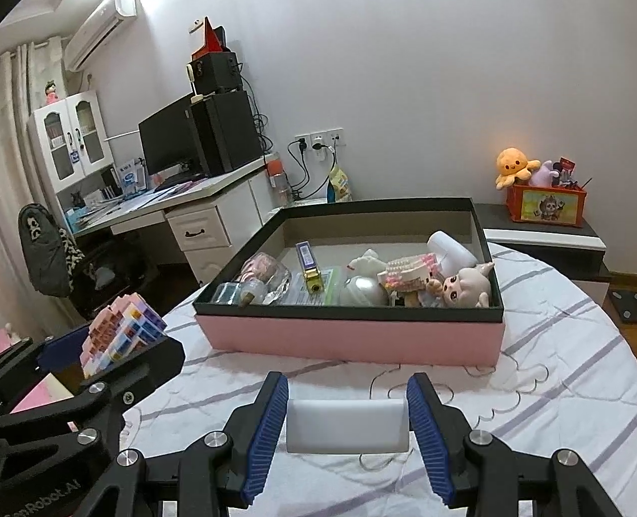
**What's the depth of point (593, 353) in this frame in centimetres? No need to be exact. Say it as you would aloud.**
seventeen centimetres

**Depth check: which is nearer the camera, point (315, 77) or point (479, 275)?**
point (479, 275)

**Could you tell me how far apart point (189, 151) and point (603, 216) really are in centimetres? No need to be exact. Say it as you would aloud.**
two hundred ten centimetres

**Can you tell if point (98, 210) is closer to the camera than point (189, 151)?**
no

